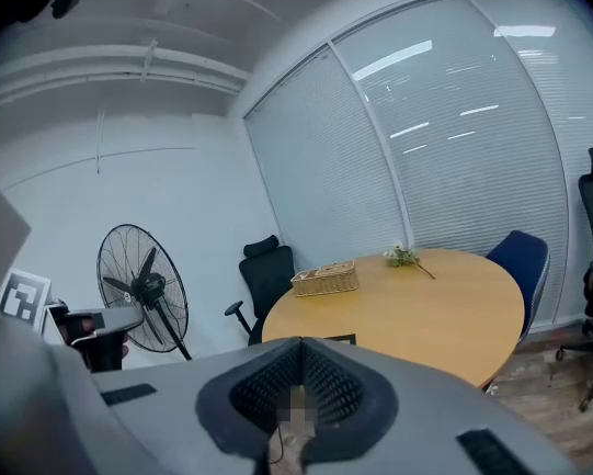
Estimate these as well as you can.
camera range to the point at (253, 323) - 143.1 cm
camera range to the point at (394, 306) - 44.0 cm
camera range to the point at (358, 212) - 107.4 cm
